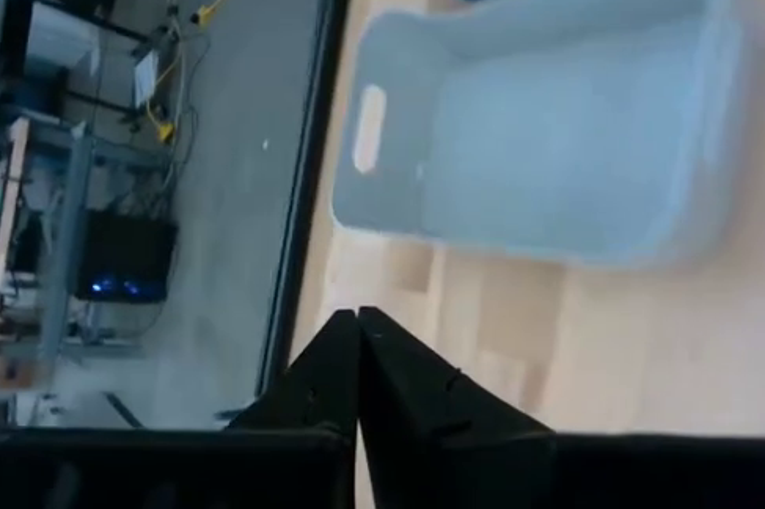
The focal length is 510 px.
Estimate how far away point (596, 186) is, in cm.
27.1
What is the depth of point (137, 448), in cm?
3.5
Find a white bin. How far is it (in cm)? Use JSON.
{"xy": [558, 135], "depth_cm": 29.2}
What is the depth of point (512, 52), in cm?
31.7
